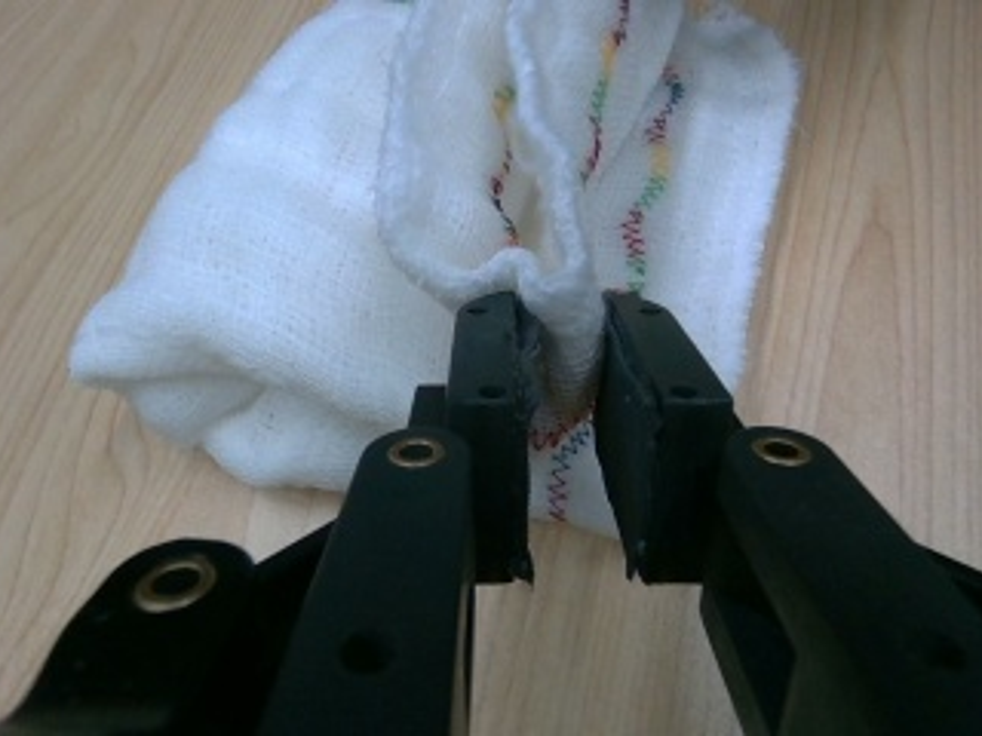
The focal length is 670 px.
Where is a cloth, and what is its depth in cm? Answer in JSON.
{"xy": [464, 148], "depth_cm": 11.1}
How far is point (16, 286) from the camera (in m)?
0.183
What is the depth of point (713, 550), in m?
0.079
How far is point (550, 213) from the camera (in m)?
0.103
